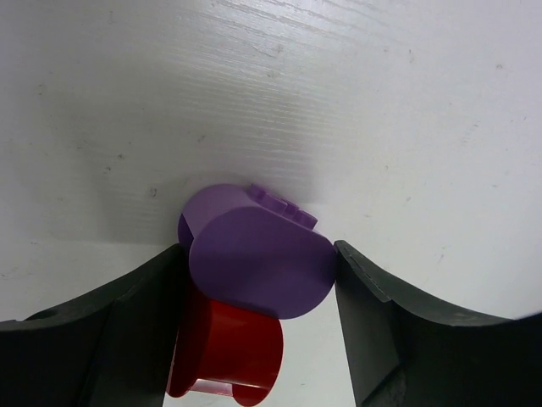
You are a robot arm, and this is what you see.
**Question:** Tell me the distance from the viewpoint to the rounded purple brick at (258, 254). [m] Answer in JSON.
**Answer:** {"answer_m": 0.115}

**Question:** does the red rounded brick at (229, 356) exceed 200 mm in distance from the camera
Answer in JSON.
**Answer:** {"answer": false}

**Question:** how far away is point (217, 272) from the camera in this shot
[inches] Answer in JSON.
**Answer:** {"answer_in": 4.4}

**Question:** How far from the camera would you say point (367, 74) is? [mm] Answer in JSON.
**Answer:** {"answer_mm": 134}

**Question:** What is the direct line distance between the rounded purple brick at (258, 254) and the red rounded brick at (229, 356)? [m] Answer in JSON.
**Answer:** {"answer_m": 0.034}

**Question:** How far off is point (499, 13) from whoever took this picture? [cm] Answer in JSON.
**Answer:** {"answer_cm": 13.5}

